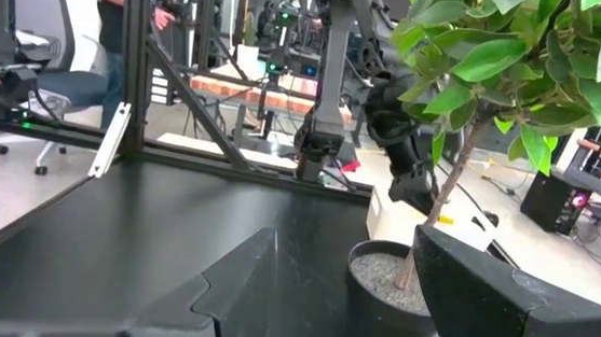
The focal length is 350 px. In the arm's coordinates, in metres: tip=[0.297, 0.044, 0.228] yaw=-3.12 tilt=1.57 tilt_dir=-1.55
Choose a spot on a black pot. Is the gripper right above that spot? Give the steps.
Black pot: pixel (390, 334)
Going straight down, the gripper lands: below the picture
Offset right in the picture ≈ 0.095 m
Offset up in the picture ≈ 0.158 m
Picture right, in the arm's axes = (cos(yaw), sin(yaw)) = (cos(-3.12), sin(-3.12)) = (-1.000, -0.022)
Picture up, in the arm's axes = (-sin(yaw), cos(yaw)) = (0.022, -1.000)
Move = offset right × picture right + offset up × picture up = 0.095 × (-1.000, -0.022) + 0.158 × (0.022, -1.000) = (-0.092, -0.160) m
Target = tip + move = (0.297, 0.044) + (-0.092, -0.160) = (0.205, -0.116) m
Length of the move = √((-0.092)² + (-0.160)²) = 0.185 m
Lined up (within 0.02 m)? 0.185 ≥ 0.02, so no
